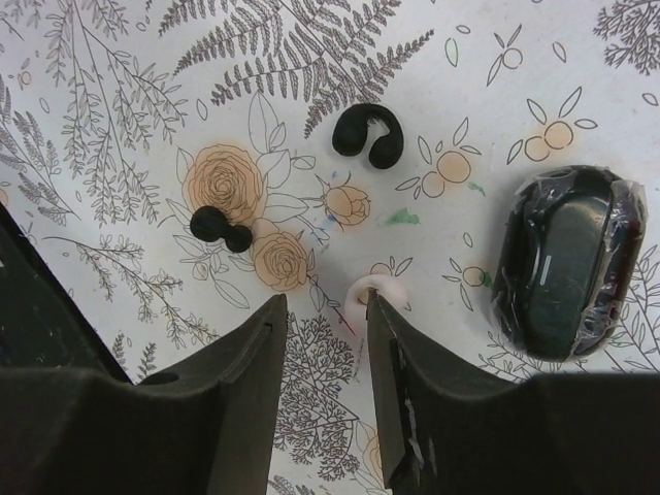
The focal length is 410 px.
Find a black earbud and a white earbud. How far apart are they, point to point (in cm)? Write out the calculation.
Black earbud: pixel (352, 129), depth ~ 14.9 cm
White earbud: pixel (386, 284), depth ~ 16.9 cm
Difference across the image ~ 6.0 cm
Depth difference = 16.9 - 14.9 = 2.0 cm
Total distance = sqrt(difference across the image**2 + depth difference**2) = sqrt(6.0**2 + 2.0**2) = 6.3 cm
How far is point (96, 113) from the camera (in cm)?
19.3
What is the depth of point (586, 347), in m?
0.13
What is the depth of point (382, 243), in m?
0.17
